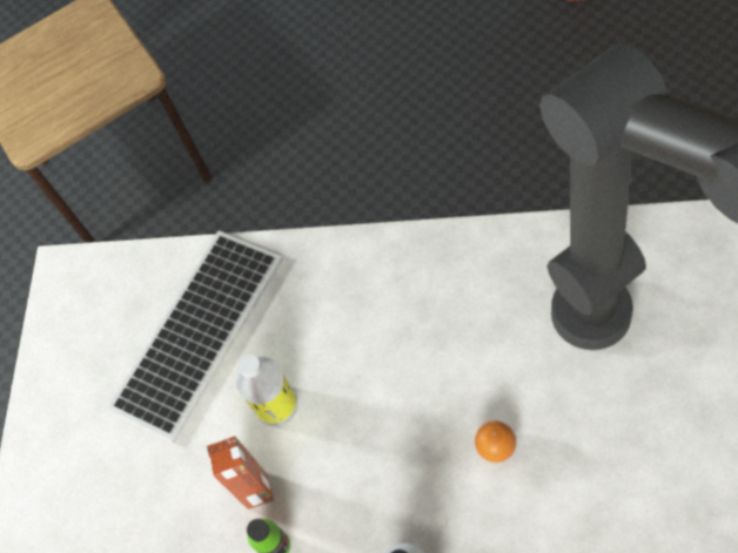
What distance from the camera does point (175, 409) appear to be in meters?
1.58

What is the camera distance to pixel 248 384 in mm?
1441

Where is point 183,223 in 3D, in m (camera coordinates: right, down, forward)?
(-0.532, -0.152, 2.855)

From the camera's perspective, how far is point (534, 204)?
2711mm

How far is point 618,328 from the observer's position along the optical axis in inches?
59.50

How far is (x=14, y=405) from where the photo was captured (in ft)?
5.40

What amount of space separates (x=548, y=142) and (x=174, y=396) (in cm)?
155.9

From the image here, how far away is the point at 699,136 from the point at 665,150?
0.04m

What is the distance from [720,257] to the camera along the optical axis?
157.6 cm

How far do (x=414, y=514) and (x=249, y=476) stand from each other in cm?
25.5

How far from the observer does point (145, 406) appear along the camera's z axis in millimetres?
1590

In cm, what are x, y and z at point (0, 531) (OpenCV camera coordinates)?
(-57.2, 39.6, 154.9)

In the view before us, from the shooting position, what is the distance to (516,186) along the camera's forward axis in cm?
274.6

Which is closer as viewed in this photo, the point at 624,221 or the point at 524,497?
the point at 624,221

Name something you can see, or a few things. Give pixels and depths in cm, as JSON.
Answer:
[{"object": "box", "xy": [240, 472], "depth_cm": 136.3}, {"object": "bottle", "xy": [266, 390], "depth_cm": 144.8}, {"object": "keyboard", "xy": [195, 336], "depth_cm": 163.4}]

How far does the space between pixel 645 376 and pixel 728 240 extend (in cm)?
27.2
